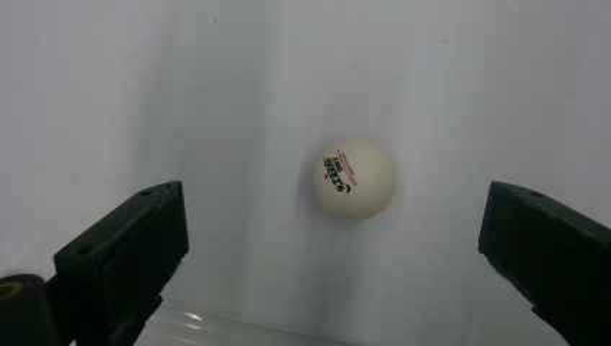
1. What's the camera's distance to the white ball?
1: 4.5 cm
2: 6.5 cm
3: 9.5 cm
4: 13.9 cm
4
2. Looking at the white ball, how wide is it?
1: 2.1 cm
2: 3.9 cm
2
